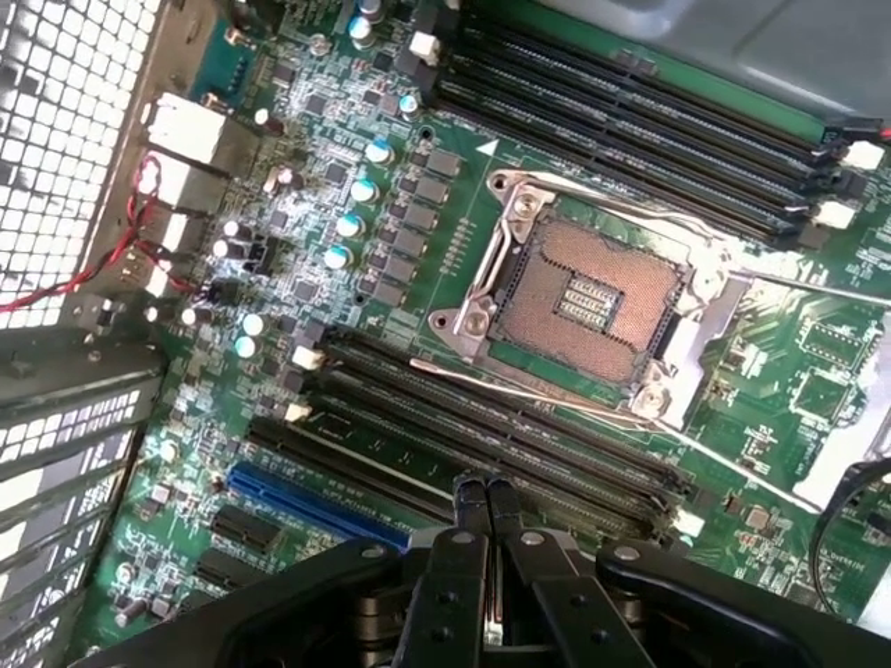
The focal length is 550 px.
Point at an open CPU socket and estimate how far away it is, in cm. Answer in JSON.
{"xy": [585, 299], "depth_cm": 20.2}
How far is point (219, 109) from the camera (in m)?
0.205
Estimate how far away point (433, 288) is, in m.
0.208
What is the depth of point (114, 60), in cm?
16.1
